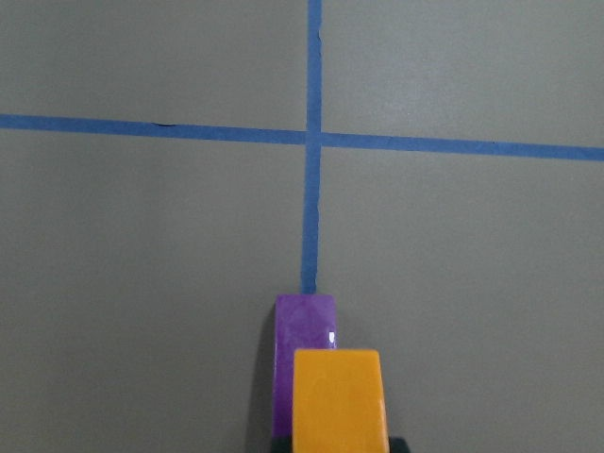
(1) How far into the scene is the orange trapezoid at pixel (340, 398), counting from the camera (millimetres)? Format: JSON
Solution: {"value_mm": 157}
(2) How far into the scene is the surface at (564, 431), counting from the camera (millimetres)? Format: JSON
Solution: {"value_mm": 240}
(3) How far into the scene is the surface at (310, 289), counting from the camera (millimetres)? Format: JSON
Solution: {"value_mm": 256}
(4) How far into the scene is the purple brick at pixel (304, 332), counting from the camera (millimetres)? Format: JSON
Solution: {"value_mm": 228}
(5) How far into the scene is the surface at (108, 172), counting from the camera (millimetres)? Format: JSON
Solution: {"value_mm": 270}
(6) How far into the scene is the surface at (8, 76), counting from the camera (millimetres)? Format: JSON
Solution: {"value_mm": 287}
